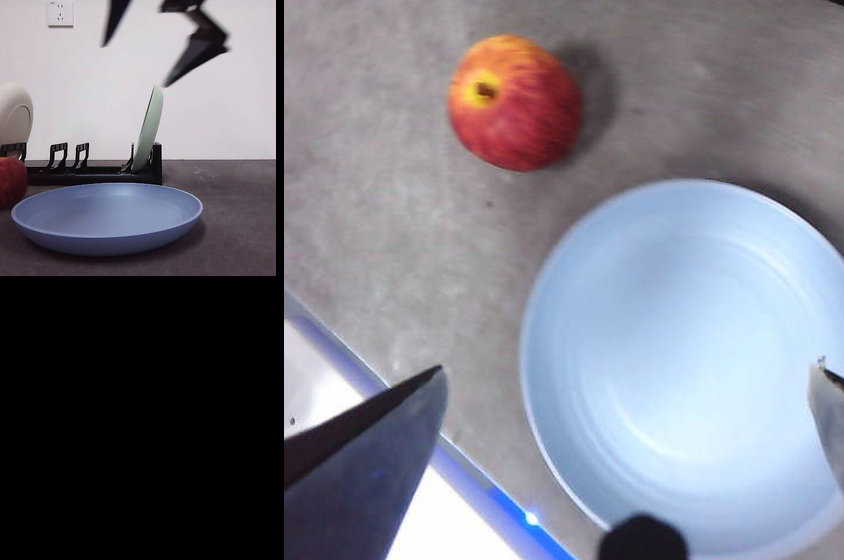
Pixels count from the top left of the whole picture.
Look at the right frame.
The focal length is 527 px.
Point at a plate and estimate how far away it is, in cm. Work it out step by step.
Pixel: (707, 366)
Edge pixels: (647, 513), (765, 197)
Size in the image = √((765 - 647)² + (513 - 197)²) = 337 px
Actual size ≈ 18.9 cm
Depth = focal length · actual size / size in the image = 527 · 18.9 / 337 = 29.6 cm
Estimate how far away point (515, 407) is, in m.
0.349
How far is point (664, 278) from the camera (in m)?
0.317
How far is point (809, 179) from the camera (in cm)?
29.3
